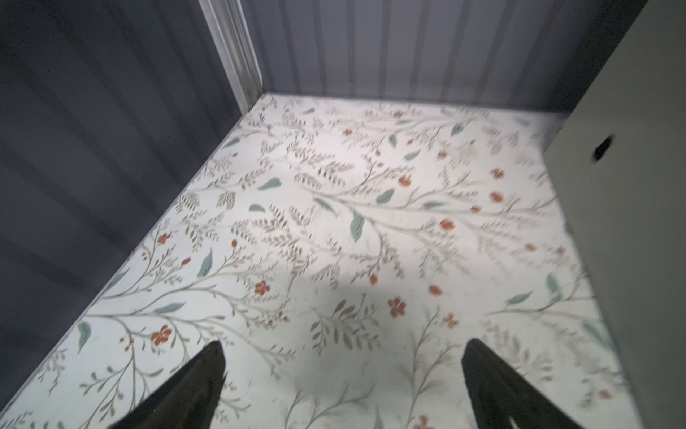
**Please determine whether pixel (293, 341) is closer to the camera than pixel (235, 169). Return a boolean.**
true

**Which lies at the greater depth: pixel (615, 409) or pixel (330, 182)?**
pixel (330, 182)

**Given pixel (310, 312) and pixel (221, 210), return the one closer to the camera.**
pixel (310, 312)

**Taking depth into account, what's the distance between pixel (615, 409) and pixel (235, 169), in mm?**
around 423 mm

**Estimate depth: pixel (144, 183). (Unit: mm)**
around 331 mm

